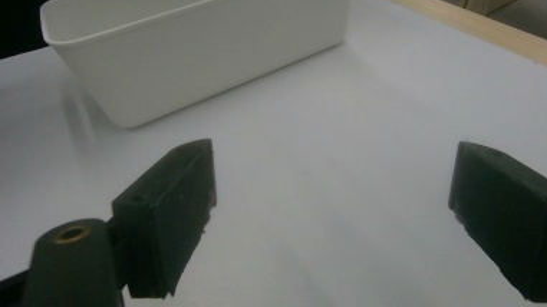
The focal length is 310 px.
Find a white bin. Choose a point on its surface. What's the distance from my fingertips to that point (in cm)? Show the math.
Where the fingertips would meet: at (328, 152), depth ≈ 11.2 cm
White bin: at (170, 35), depth ≈ 24.7 cm
Forward = object depth - fingertip depth = 24.7 - 11.2 = 13.5 cm
Right of the fingertips ≈ -11.5 cm
Down from the fingertips ≈ -8.6 cm
Total distance = √(forward² + right² + down²) = √(13.5² + (-11.5)² + (-8.6)²) = 19.7 cm
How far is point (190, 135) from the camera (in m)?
0.28
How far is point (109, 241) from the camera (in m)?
0.06
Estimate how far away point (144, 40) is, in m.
0.24
